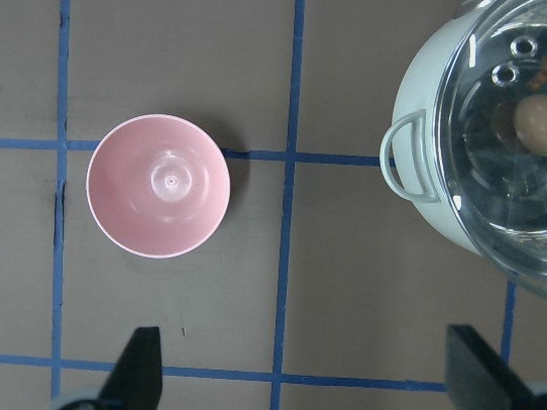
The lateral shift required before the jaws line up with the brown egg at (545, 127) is 24.3cm to the right.
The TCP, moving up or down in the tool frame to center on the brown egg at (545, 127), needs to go 6.7cm up.
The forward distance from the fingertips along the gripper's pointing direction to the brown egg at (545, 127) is 27.1cm.
